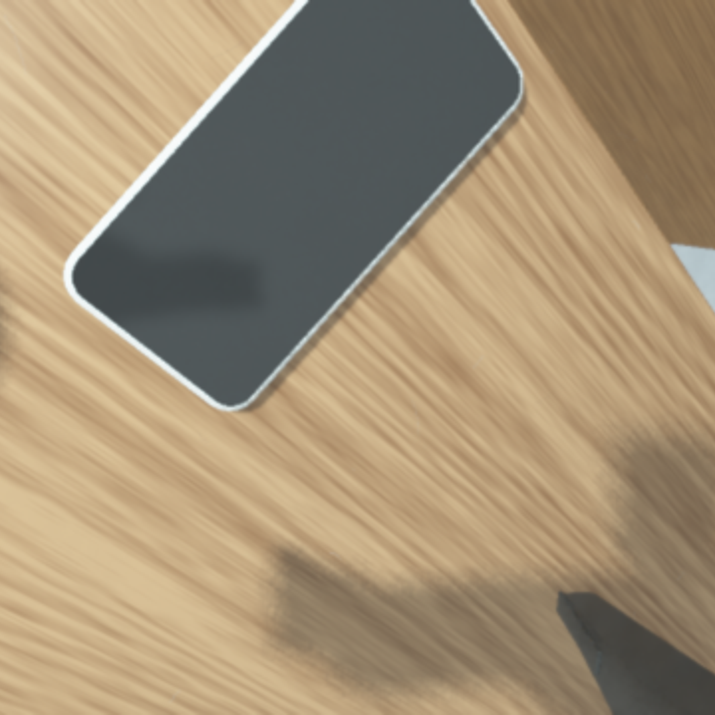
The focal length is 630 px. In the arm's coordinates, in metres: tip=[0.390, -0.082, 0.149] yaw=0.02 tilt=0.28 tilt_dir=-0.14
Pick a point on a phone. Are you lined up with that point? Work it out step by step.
Phone: at (292, 185)
Where the gripper would land: (179, 383)
Error right in the image ≈ 0.039 m
Error up in the image ≈ 0.066 m
Image right, in the arm's axes = (cos(yaw), sin(yaw)) = (cos(0.02), sin(0.02)) = (1.000, 0.020)
Image up, in the arm's axes = (-sin(yaw), cos(yaw)) = (-0.020, 1.000)
Move = error right · image right + error up · image up = 0.039 · (1.000, 0.020) + 0.066 · (-0.020, 1.000) = (0.038, 0.067) m
Goal = tip + move = (0.390, -0.082) + (0.038, 0.067) = (0.428, -0.015) m
Distance to move = √(0.038² + 0.067²) = 0.077 m
Lined up (within 0.02 m)? 0.077 ≥ 0.02, so no
